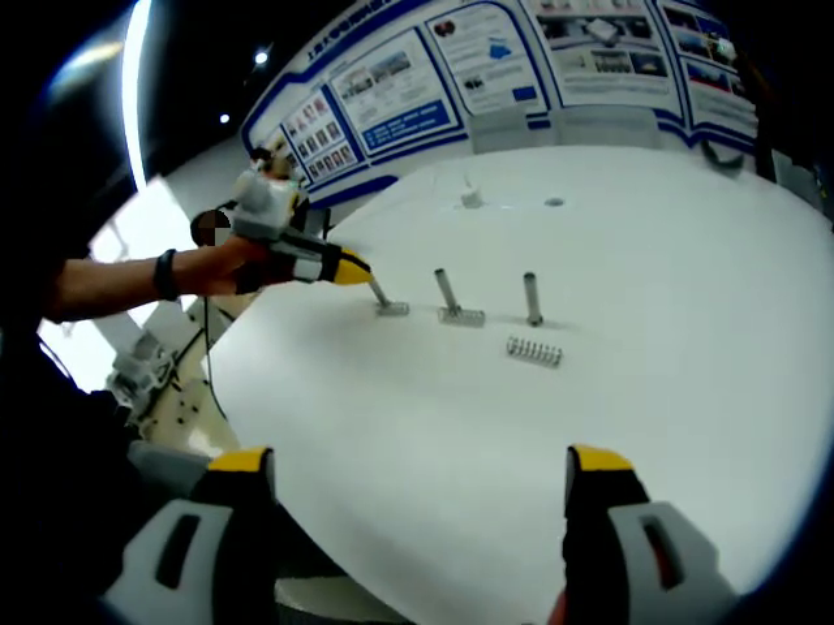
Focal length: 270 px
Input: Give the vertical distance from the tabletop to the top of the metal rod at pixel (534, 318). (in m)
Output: 0.053 m
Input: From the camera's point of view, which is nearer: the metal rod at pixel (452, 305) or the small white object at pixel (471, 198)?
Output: The metal rod
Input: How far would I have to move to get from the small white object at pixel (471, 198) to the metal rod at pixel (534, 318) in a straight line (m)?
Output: 0.344 m
